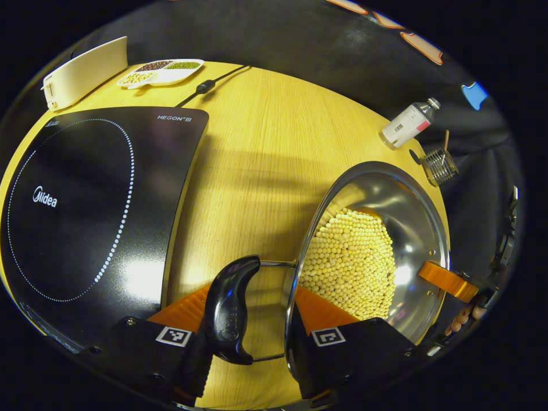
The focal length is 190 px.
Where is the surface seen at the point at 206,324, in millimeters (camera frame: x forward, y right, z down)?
(78, -36, 77)

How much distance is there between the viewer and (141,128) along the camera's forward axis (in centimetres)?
11.6

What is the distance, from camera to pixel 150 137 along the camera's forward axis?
0.116 meters

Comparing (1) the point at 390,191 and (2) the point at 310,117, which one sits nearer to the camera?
(1) the point at 390,191

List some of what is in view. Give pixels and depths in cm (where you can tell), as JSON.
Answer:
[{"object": "pot", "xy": [372, 252], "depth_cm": 20.0}, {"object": "table", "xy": [258, 160], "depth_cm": 20.1}, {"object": "induction cooktop", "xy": [81, 212]}]

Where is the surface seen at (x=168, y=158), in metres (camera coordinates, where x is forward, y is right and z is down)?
(0.116, -0.077, -0.040)

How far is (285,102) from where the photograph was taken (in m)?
0.269

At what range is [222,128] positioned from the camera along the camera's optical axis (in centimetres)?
20.3

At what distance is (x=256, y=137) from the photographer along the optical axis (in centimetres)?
21.4

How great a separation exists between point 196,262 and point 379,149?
374 millimetres

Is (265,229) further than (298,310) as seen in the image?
Yes

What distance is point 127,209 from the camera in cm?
9.2

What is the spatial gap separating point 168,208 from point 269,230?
0.320 feet

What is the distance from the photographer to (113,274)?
74 mm

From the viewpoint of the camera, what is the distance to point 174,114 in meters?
0.133

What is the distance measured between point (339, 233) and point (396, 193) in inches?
3.63

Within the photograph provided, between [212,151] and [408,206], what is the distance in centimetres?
25.4

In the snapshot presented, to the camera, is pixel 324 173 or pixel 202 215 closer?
pixel 202 215
